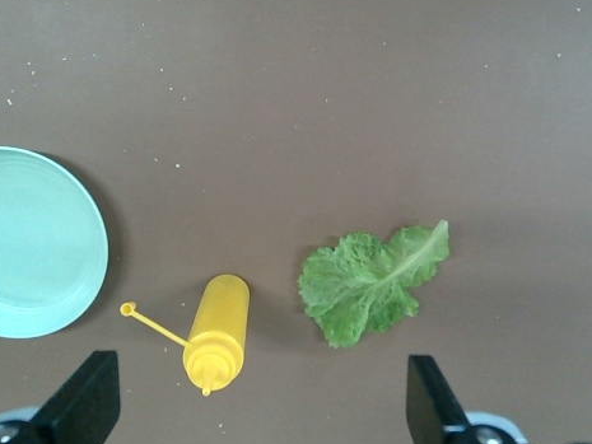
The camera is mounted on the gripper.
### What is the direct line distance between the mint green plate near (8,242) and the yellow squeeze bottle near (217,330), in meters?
0.273 meters.

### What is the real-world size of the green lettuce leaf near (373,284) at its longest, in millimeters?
162 millimeters.

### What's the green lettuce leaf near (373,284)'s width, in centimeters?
10.6 centimeters.

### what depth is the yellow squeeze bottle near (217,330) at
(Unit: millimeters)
390 millimeters.

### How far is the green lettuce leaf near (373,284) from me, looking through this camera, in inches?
19.8 inches.

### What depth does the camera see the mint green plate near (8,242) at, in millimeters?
511 millimeters.

